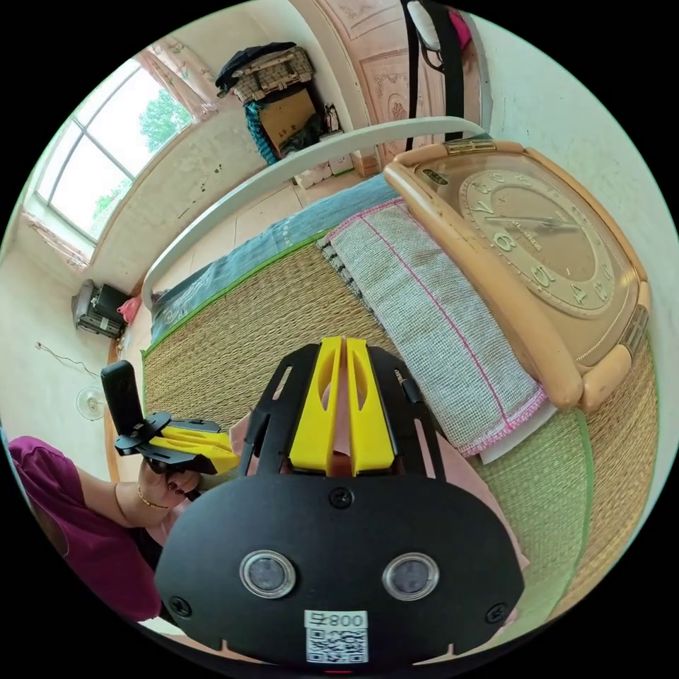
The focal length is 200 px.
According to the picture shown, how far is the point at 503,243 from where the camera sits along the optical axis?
0.515ft

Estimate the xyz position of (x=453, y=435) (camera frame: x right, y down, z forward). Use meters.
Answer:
(0.103, 0.083, 0.155)

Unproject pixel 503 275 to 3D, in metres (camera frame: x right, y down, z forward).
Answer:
(0.132, -0.057, 0.124)

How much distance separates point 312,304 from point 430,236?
17.9 centimetres

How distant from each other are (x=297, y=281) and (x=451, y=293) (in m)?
0.207

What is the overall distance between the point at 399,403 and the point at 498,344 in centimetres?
16.0

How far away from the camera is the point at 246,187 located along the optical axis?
25.3 cm

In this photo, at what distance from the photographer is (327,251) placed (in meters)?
0.272

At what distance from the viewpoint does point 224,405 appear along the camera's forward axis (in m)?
0.263

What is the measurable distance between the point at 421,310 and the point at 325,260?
159mm

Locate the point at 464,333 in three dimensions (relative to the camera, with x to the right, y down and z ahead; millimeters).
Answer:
(120, -11, 172)

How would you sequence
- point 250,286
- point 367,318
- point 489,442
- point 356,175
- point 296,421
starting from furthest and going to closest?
1. point 356,175
2. point 250,286
3. point 367,318
4. point 489,442
5. point 296,421

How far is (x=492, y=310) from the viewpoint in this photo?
0.165 m

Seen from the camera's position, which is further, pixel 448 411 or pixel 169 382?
pixel 169 382

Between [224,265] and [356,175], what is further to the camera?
[356,175]

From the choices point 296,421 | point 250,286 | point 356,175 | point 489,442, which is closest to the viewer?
point 296,421

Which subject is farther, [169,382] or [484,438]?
[169,382]

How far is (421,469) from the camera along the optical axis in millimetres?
56

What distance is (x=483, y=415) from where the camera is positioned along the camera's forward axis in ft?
0.482

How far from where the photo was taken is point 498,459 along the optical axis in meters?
0.145

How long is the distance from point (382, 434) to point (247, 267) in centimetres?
36.1

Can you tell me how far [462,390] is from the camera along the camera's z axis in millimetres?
160
